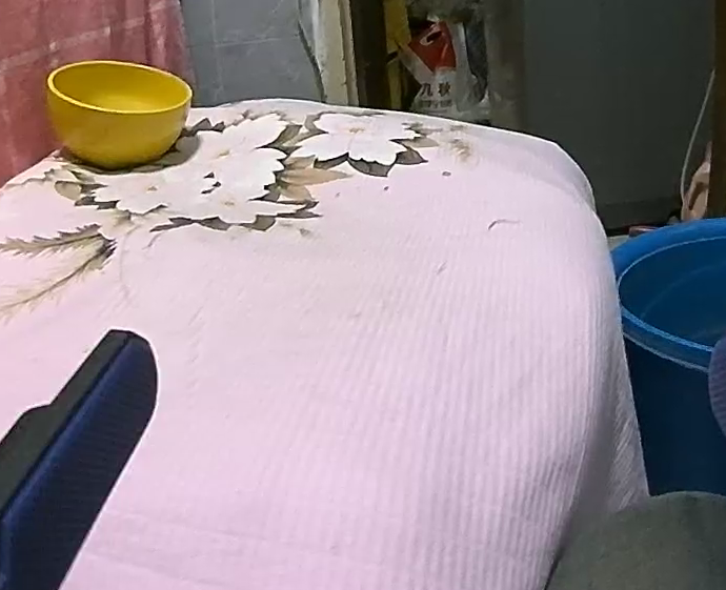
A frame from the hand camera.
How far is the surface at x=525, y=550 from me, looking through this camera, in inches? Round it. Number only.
9
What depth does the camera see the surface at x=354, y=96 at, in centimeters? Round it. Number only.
103
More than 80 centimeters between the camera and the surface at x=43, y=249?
No
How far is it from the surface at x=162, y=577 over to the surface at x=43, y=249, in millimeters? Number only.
276
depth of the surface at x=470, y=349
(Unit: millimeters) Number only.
301
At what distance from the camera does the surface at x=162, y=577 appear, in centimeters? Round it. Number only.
19
